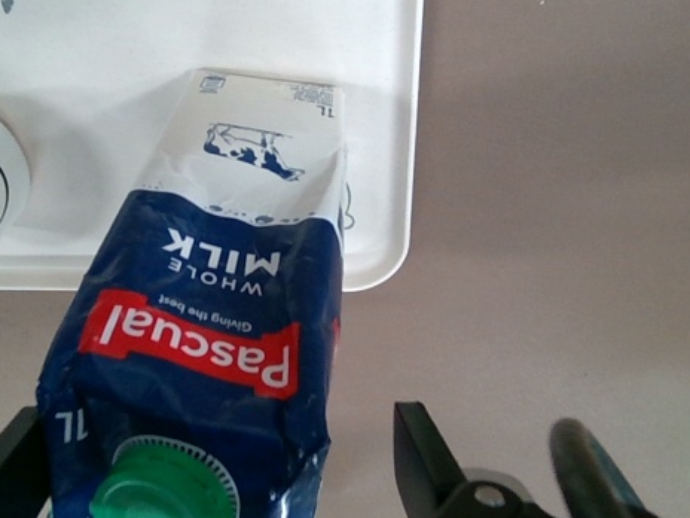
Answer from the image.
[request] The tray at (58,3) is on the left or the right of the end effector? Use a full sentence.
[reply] The tray at (58,3) lies to the gripper's left.
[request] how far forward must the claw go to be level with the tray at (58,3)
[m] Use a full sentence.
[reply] Moving straight along its axis, the tool tip reaches the level of the tray at (58,3) after 0.126 m.
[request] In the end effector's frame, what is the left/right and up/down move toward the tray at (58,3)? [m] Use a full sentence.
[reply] To line the gripper up with the tray at (58,3) in its own frame, it should move 0.085 m left and 0.141 m up.
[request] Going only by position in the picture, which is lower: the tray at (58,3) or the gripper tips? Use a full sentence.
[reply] The gripper tips are lower in the picture.
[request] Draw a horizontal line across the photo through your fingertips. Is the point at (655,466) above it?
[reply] No.
